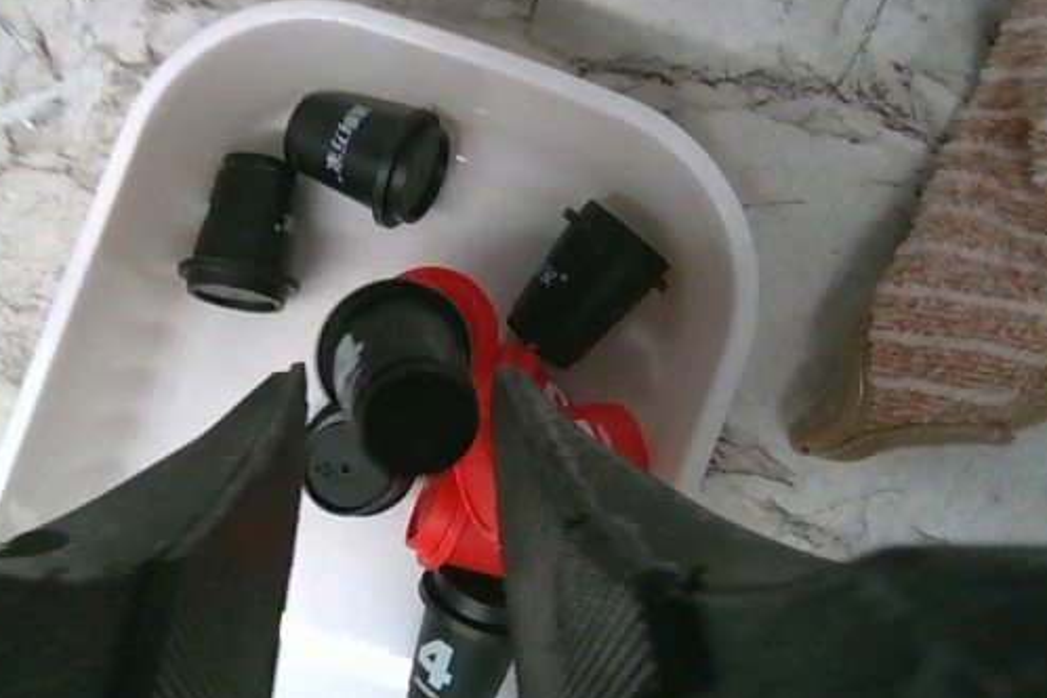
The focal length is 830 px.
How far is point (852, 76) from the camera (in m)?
0.26
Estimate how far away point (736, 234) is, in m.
0.20
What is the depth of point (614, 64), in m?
0.26
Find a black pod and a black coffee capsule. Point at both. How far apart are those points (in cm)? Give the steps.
Black pod: pixel (463, 650), depth ≈ 22.9 cm
Black coffee capsule: pixel (385, 152), depth ≈ 23.3 cm
Offset in the image plane ≈ 14.1 cm
Depth offset = 23.3 − 22.9 = 0.4 cm
Straight-line distance = √(offset in the image plane² + depth offset²) = √(14.1² + 0.4²) = 14.1 cm
